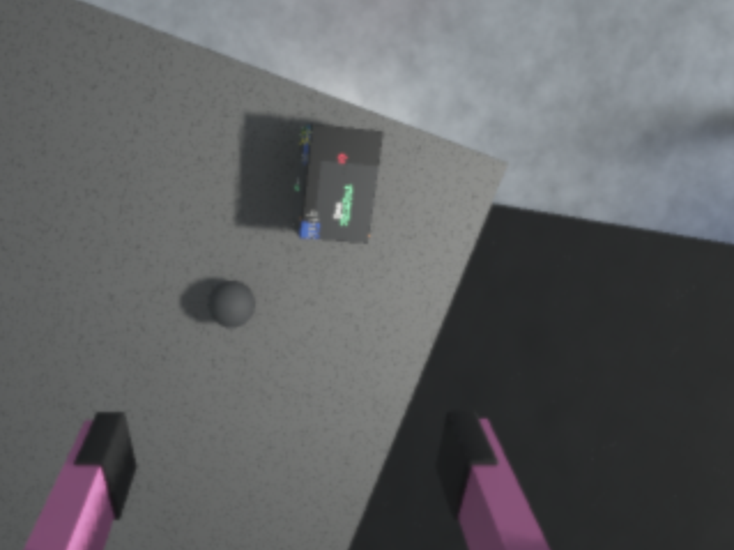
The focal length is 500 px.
depth to the box near (337, 182): 39 cm
depth to the spot at pixel (355, 284): 48 cm
depth to the ball near (231, 304): 41 cm
depth to the spot at pixel (293, 123): 43 cm
depth to the spot at pixel (498, 217): 108 cm
